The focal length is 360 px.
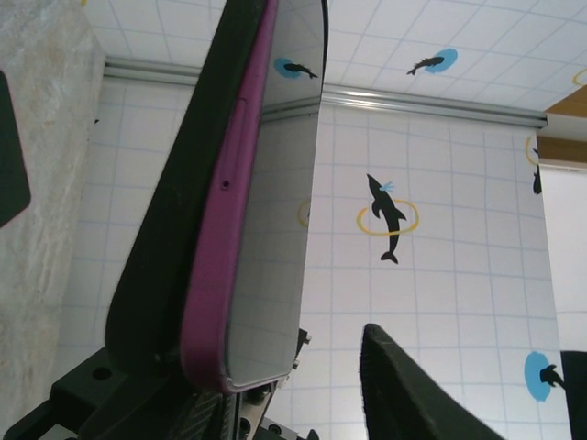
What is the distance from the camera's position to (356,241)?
2.346 feet

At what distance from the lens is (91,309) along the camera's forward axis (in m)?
0.604

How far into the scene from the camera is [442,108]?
0.782 metres

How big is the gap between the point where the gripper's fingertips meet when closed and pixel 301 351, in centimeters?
59.3

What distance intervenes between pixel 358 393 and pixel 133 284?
68.1 centimetres

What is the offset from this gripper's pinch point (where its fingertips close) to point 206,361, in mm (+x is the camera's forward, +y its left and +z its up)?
(-35, 16, 9)

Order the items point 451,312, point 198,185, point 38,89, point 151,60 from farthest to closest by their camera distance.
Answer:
point 451,312, point 151,60, point 38,89, point 198,185

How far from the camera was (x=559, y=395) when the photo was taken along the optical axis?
72.5cm

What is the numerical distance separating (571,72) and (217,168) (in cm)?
88.2

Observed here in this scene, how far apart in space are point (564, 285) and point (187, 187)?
1686 millimetres

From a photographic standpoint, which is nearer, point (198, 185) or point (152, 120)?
point (198, 185)

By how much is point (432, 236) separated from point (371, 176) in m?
0.178

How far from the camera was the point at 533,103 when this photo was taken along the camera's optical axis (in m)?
0.796

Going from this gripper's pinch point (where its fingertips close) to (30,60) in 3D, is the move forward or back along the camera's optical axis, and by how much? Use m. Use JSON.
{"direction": "forward", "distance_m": 0.315}

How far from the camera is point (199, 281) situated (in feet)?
0.214

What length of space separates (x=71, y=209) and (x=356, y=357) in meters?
0.543

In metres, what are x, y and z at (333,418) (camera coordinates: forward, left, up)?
(0.638, -0.073, -0.352)

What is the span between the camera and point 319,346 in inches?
26.02

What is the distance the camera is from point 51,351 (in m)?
0.507

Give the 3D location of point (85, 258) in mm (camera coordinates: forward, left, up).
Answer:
(619, 359, -63)

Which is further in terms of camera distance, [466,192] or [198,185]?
[466,192]

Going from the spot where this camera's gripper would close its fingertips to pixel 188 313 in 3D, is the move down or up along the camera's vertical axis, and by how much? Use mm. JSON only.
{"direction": "up", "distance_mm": 17}

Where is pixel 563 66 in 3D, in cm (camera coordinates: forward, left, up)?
(67.6, -51.6, 29.5)

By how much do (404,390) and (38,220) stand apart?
0.514 meters

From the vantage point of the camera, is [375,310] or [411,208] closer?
[375,310]

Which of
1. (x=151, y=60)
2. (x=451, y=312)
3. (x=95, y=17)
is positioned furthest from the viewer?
(x=451, y=312)

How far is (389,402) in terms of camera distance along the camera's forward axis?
0.071 metres
